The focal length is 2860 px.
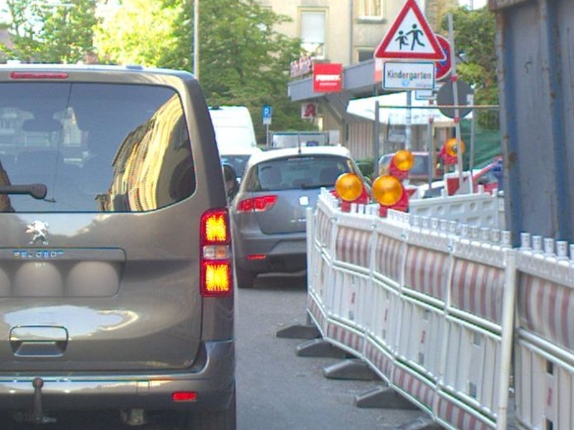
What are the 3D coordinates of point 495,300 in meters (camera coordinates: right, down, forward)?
(1.04, 0.42, 14.32)

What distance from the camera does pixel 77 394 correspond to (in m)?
12.3

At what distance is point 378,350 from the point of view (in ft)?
65.9

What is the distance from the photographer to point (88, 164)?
12.5 meters

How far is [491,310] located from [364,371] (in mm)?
4931

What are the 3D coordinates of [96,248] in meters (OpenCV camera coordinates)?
(-0.83, 0.15, 12.46)

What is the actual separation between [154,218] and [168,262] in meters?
0.20

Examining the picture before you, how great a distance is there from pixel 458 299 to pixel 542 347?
2.72 m

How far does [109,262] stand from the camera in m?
12.5

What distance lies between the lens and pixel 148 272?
1251cm

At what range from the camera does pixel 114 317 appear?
41.1 ft

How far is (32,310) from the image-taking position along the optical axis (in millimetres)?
12506

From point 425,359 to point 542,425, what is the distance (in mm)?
4087

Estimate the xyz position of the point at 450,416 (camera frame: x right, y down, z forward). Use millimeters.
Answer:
(882, 1077, 15413)

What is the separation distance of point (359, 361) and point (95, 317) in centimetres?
857

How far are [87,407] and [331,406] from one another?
489 centimetres

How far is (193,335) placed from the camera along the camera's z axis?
41.2 ft

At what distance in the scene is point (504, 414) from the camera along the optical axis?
1362 centimetres
